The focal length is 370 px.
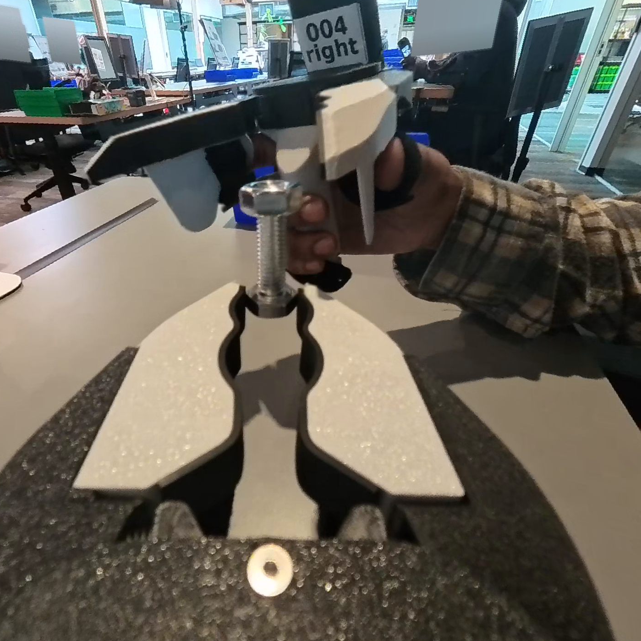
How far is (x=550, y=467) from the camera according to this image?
0.24 m

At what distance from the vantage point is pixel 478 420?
8.2 cm

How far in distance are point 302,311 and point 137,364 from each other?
5.3cm

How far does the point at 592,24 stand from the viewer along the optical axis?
13.935ft

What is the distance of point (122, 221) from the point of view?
1.809 ft

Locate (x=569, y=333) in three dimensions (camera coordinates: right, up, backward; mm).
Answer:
(216, -10, -364)

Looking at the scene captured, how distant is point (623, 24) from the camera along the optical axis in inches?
157.44

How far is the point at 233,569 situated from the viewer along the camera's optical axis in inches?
1.92

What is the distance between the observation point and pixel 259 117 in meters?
0.20

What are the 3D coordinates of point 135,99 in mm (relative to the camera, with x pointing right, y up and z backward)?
(-1238, 1465, -2267)

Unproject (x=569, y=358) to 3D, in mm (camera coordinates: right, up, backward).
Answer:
(197, -29, -332)

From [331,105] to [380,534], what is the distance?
12.6 centimetres

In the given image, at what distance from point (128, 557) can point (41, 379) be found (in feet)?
0.97

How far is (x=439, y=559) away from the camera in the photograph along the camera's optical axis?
0.05m

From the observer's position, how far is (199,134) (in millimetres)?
178

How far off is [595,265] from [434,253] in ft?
0.41
